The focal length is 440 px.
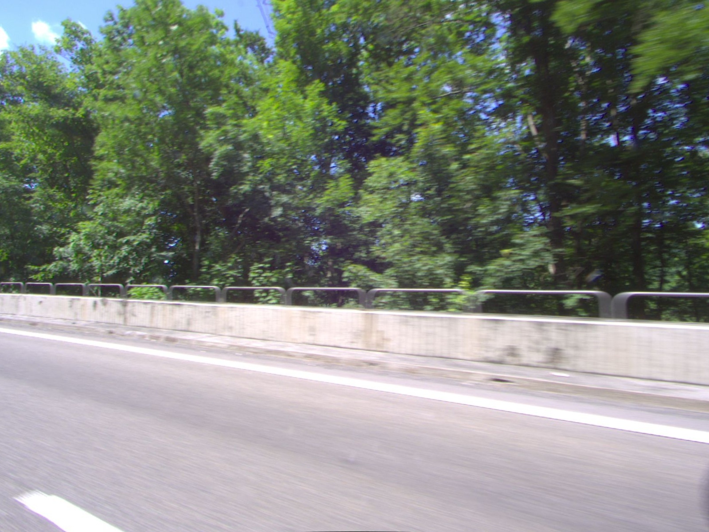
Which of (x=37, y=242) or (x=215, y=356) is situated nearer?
(x=215, y=356)

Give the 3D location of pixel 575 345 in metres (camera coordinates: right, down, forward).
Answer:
(3.11, 1.07, 6.09)

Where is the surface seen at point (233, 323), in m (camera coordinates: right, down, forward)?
(-2.73, 1.26, 9.84)

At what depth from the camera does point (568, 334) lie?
6152 mm

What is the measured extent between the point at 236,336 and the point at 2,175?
21290mm

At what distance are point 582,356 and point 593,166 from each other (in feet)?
25.4

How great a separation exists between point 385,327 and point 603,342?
337 cm

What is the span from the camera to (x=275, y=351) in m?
8.15

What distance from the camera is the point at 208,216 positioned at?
19.7m

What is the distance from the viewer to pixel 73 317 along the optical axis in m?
13.5

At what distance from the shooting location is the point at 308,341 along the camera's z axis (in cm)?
863

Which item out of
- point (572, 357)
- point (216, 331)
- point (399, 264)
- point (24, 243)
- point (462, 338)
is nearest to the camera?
point (572, 357)

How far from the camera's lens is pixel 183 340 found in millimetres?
9634

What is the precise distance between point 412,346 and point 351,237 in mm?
9312

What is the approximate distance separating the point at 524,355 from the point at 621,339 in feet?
4.17

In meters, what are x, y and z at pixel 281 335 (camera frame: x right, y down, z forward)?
(-1.52, 1.40, 9.03)

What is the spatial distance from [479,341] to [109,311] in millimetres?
10739

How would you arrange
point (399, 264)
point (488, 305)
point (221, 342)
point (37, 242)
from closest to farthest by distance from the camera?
point (221, 342), point (488, 305), point (399, 264), point (37, 242)

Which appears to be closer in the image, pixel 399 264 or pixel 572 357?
pixel 572 357

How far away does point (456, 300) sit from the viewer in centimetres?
1144

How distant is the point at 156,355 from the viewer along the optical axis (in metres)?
8.29

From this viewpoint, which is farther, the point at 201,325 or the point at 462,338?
the point at 201,325

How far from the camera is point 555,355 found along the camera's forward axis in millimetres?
6216
